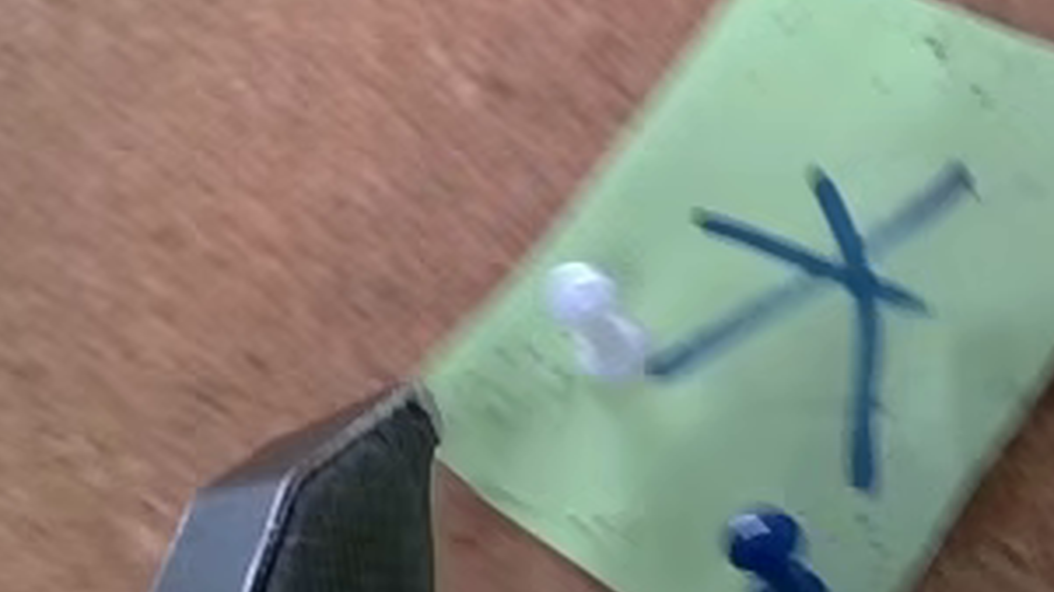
(1) Find the true width of the green note seen at 989,162.
Solution: 2.3 in
(2) Depth to the green note seen at 989,162, please.
Solution: 6.4 in
